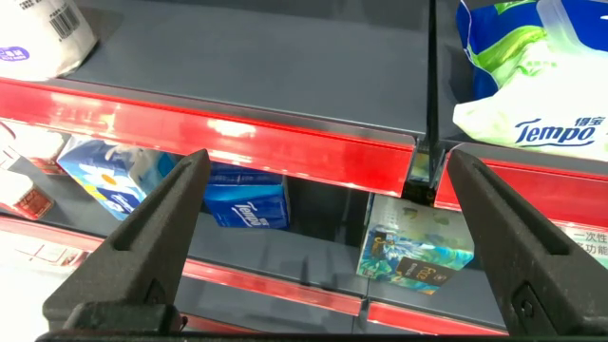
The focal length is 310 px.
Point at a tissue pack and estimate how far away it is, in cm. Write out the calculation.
Location: (416, 250)
Endpoints: (365, 235), (470, 259)
Apparent size = sqrt((470 - 365)**2 + (259 - 235)**2) = 108 px
True size ~ 13.9 cm
Distance from the camera = focal length * true size / apparent size = 310 * 13.9 / 108 = 39.9 cm
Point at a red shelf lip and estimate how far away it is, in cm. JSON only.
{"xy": [387, 314], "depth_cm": 55.2}
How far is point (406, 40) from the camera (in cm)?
27.7
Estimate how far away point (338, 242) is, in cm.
61.7
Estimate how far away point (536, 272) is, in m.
0.07
